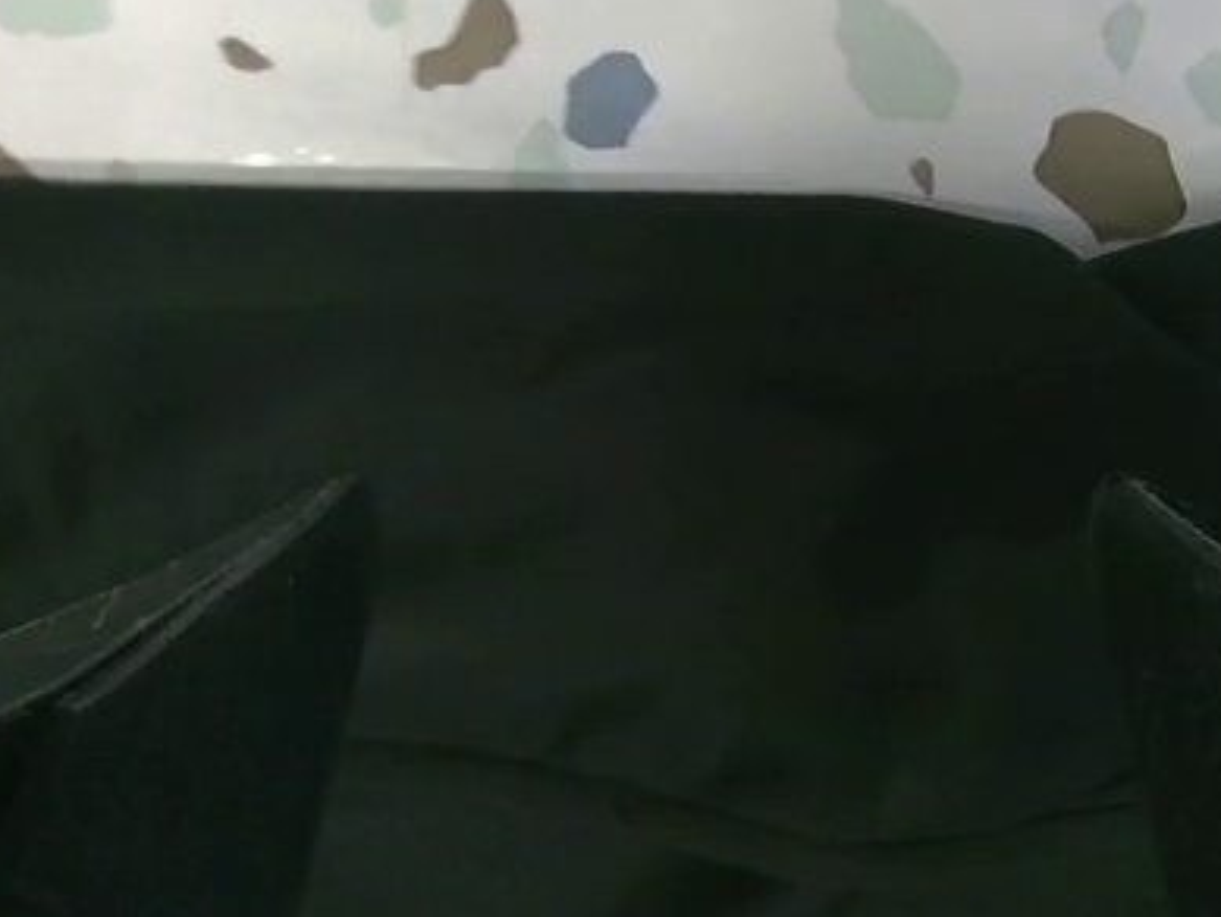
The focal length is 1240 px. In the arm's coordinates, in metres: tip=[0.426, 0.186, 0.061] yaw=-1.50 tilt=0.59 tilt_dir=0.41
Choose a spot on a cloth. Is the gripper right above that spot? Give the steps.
Cloth: at (739, 789)
Spot straight below the gripper: (788, 401)
Offset right in the image ≈ -0.008 m
Offset up in the image ≈ -0.073 m
Image right, in the arm's axes = (cos(yaw), sin(yaw)) = (cos(-1.50), sin(-1.50)) = (0.071, -0.997)
Image up, in the arm's axes = (-sin(yaw), cos(yaw)) = (0.997, 0.071)
Move = offset right · image right + offset up · image up = -0.008 · (0.071, -0.997) + (-0.073) · (0.997, 0.071) = (-0.073, 0.003) m
Target = tip + move = (0.426, 0.186) + (-0.073, 0.003) = (0.353, 0.189) m
Distance to move = √((-0.073)² + 0.003²) = 0.073 m
Lined up (within 0.02 m)? 0.073 ≥ 0.02, so no
